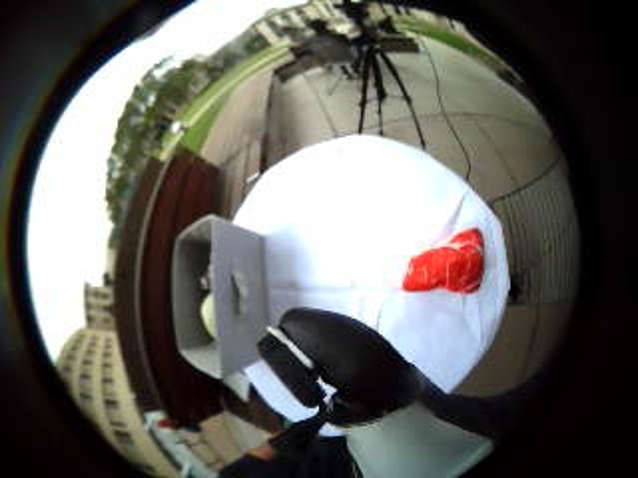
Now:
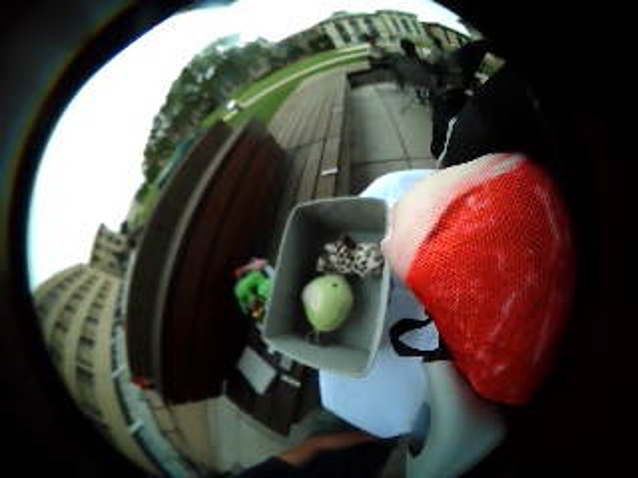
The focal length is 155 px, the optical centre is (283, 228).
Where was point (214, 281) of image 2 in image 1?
hidden
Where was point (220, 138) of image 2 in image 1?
[154, 176]
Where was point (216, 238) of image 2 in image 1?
[168, 271]
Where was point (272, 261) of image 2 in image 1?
hidden
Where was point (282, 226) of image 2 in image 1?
hidden
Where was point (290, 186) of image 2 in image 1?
[224, 201]
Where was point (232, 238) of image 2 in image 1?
hidden
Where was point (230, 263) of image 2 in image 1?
hidden
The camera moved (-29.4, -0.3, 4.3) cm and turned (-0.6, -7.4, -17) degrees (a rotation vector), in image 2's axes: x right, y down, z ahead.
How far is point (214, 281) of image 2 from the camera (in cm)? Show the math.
Same point in image 1: hidden, so can't triangulate
Estimated depth ~ 90.6 cm
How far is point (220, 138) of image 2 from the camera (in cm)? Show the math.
Same point in image 1: (154, 176)
Lens distortion: too large to triangulate
Estimated depth ~ 123.1 cm
